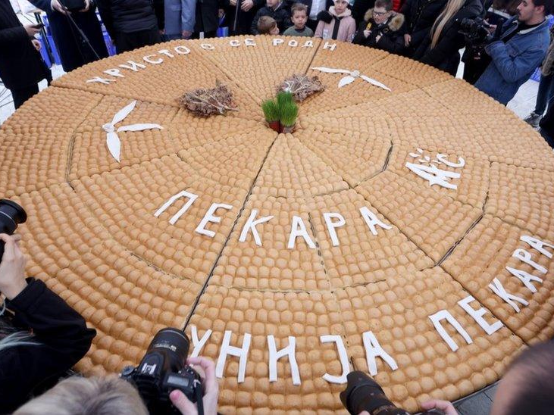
The depth of the photographer at (x=117, y=396) is 40.0 inches.
